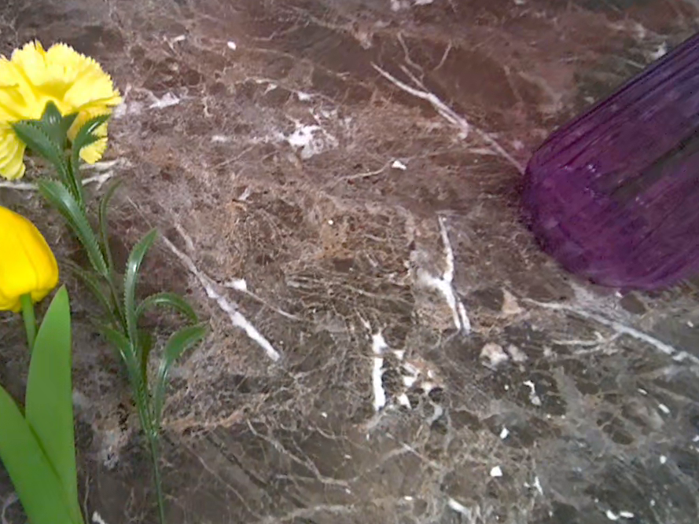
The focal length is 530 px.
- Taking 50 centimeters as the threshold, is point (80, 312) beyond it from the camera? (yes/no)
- No.
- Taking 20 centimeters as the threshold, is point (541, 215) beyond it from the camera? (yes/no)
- Yes.
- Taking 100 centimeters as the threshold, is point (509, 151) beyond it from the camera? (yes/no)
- No.
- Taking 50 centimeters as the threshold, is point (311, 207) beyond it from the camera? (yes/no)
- No.
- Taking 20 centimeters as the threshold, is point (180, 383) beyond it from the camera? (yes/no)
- Yes.
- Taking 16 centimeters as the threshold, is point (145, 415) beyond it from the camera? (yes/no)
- Yes.
